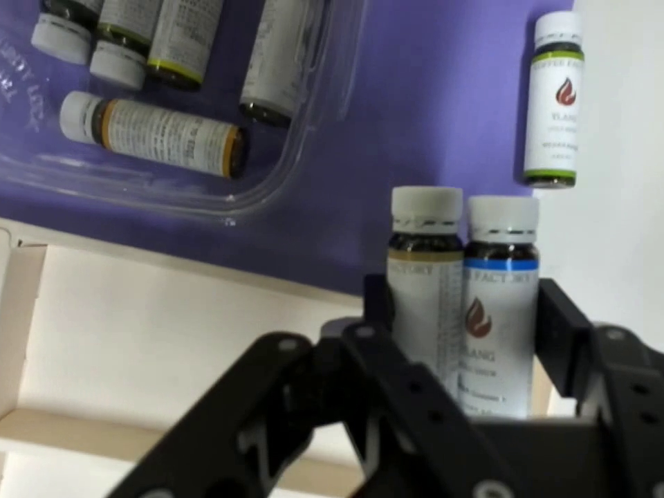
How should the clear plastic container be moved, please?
Keep it level and lift gently.
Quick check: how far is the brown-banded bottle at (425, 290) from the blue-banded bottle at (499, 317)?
0.9 inches.
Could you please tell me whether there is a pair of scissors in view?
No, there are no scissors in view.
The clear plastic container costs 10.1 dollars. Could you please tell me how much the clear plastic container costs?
The clear plastic container costs 10.1 dollars.
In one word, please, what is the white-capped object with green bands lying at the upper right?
Bottle
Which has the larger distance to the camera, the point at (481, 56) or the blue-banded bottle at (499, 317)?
The point at (481, 56).
